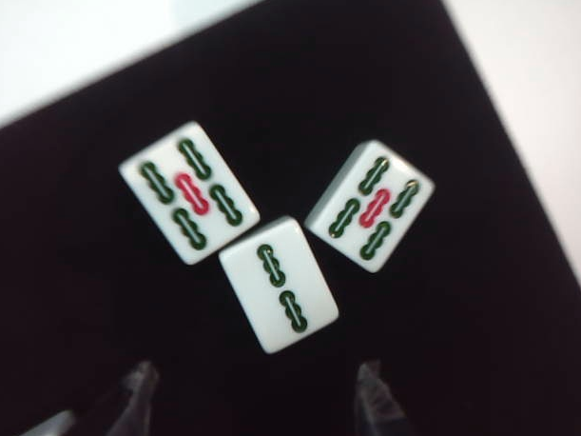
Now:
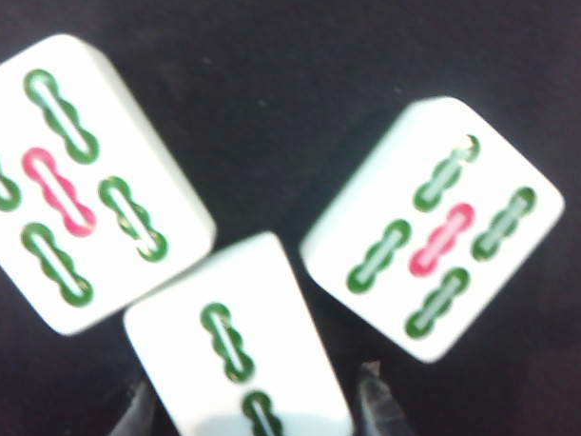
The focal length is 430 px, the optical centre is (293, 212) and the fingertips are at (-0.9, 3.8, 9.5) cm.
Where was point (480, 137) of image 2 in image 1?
[389, 157]
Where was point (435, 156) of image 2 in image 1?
[368, 167]
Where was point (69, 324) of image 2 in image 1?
[193, 258]
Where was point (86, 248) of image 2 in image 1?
[203, 220]
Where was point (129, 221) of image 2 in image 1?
[224, 206]
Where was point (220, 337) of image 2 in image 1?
[267, 262]
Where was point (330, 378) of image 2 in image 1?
[323, 283]
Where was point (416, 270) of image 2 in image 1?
[364, 224]
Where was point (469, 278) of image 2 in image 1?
[390, 227]
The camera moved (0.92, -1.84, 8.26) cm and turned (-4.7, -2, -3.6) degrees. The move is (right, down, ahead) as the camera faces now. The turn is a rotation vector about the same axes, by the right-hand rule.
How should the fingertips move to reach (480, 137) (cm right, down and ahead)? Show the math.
Match in image 1: (389, 157)
Lens distortion: small
Corrected for the turn = (389, 157) rotated by (4.7, 2, 3.6) degrees = (411, 127)
Parallax in x = 411 - 480 = -69 px
Pixels from centre = 411 - 293 = 118 px
Depth = (focal length × move right - pixels from centre × move ahead) / parallax = (430 × 0.92 - 118 × 8.26) / (-69) = (395.6 - 974.68) / (-69) = -579.08 / (-69) = 8.4 cm
Right of the camera = (x - centre x) × depth / focal length = (480 - 293) × 8.4 / 430 = 3.7 cm
Down from the camera = (y - centre y) × depth / focal length = (137 - 212) × 8.4 / 430 = -1.5 cm
From the fingertips = (right, down, depth) - fingertips = (3.7, -1.5, 8.4) - (-0.9, 3.8, 9.5) = (4.6, -5.3, -1.1) cm
Is that point where the fingertips would close? no
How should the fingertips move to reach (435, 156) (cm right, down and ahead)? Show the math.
Match in image 1: (368, 167)
Lens distortion: small
Corrected for the turn = (368, 167) rotated by (4.7, 2, 3.6) degrees = (388, 136)
Parallax in x = 388 - 435 = -47 px
Pixels from centre = 388 - 293 = 95 px
Depth = (focal length × move right - pixels from centre × move ahead) / parallax = (430 × 0.92 - 95 × 8.26) / (-47) = (395.6 - 784.7) / (-47) = -389.1 / (-47) = 8.3 cm
Right of the camera = (x - centre x) × depth / focal length = (435 - 293) × 8.3 / 430 = 2.7 cm
Down from the camera = (y - centre y) × depth / focal length = (156 - 212) × 8.3 / 430 = -1.1 cm
From the fingertips = (right, down, depth) - fingertips = (2.7, -1.1, 8.3) - (-0.9, 3.8, 9.5) = (3.6, -4.9, -1.2) cm
Is that point where the fingertips would close? no
